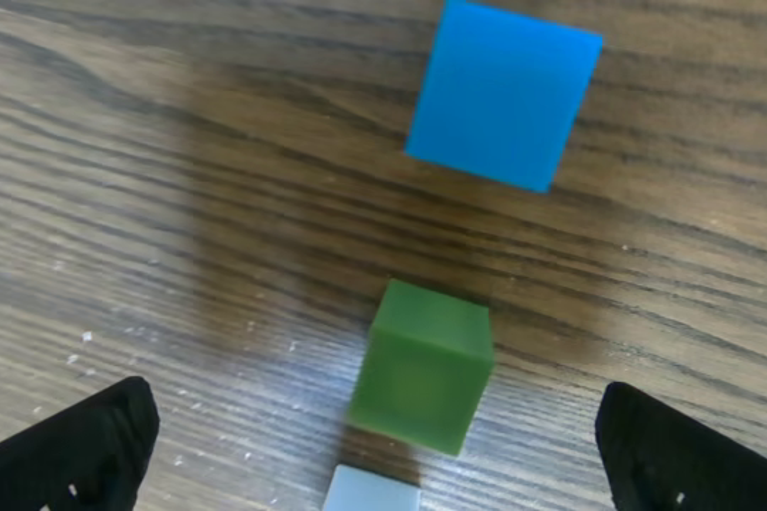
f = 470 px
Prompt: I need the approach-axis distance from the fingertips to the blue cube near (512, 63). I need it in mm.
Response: 10

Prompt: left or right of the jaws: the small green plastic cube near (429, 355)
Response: right

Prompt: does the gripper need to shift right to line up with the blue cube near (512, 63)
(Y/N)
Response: Y

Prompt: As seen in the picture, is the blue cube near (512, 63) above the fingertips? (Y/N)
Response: Y

